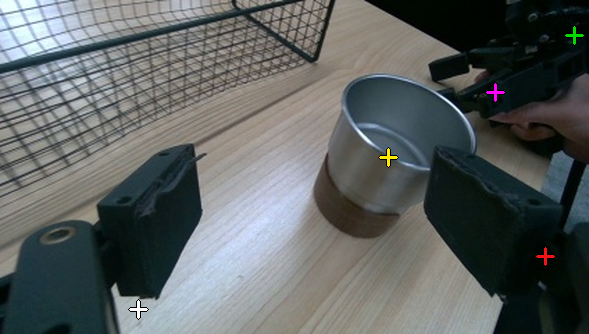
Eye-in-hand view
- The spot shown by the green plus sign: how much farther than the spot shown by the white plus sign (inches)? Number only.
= 3.1
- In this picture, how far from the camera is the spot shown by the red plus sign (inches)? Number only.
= 2.6
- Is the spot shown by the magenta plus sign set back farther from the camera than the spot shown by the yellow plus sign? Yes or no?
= Yes.
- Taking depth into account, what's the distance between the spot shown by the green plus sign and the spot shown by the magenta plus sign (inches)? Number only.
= 2.6
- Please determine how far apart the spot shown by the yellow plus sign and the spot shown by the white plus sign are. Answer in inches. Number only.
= 6.0
